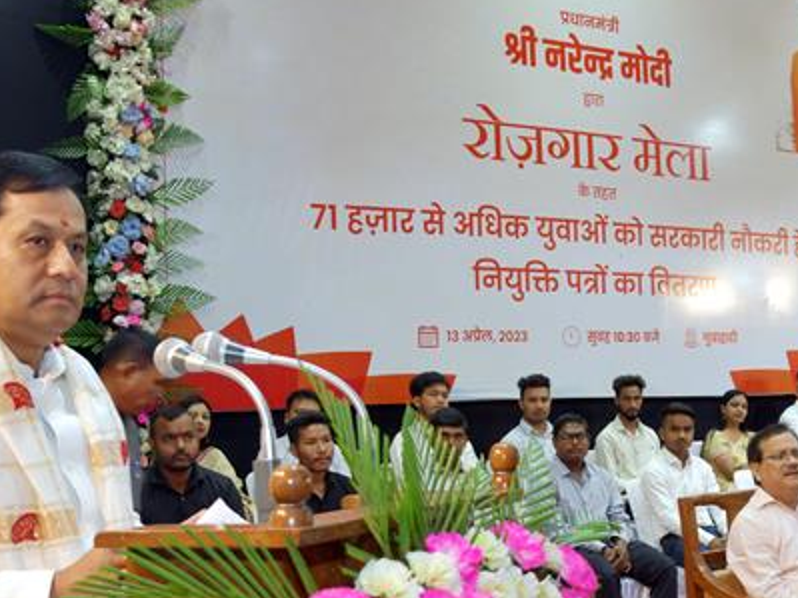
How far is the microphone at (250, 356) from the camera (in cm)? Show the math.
Edge pixels: (192, 340), (364, 402)
Actual size parallel to the image plane ≈ 21.8 cm
Size in the image = √((364 − 192)² + (402 − 340)²) = 183 px
Focal length ≈ 1250 px
Distance = focal length × actual size / size in the image = 1250 × 21.8 / 183 = 148.9 cm
